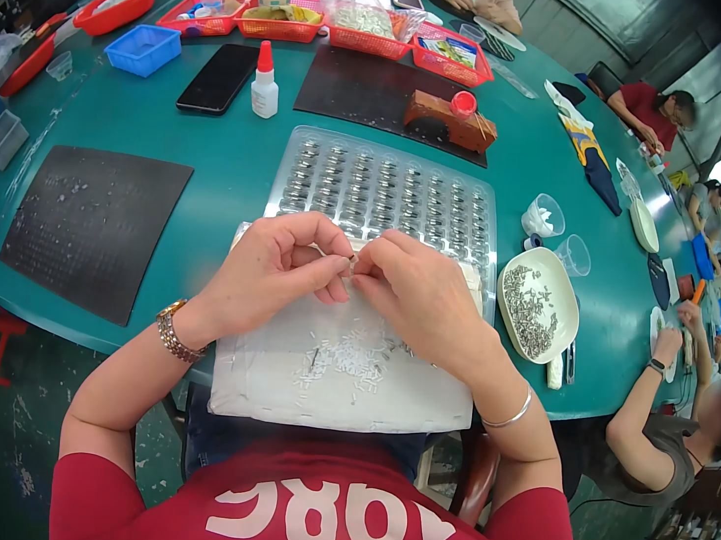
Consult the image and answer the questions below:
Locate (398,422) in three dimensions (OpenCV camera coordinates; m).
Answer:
(0.037, 0.140, 0.255)

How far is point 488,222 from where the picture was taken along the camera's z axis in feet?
1.183

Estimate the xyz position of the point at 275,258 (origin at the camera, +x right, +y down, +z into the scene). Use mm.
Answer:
(-62, -9, 216)

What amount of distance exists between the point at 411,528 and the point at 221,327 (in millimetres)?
228

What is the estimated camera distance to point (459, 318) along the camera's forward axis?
22.2 cm

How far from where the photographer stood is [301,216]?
0.219 m

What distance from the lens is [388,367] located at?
0.876 feet

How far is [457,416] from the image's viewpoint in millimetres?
272

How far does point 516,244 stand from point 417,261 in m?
0.285

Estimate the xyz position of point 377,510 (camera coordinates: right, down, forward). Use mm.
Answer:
(19, 208, 202)

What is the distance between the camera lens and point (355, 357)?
26.1cm

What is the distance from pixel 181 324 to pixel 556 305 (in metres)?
0.464

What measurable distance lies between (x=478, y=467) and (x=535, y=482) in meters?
0.126

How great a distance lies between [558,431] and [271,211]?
2.656ft

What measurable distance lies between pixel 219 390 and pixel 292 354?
7.5 cm

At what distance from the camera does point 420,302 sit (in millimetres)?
216

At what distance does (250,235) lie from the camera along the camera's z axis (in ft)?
0.675

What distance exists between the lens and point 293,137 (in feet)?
1.087
